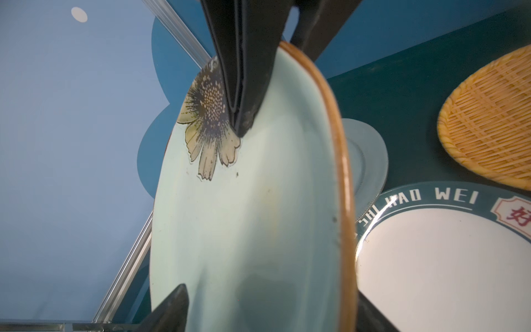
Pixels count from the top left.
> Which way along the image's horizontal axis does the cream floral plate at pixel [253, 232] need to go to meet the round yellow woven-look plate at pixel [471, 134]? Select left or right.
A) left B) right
B
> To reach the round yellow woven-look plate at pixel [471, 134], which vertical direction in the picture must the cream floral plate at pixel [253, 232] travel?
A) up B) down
A
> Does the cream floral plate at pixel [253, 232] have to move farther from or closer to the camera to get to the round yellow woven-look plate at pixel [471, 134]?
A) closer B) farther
B
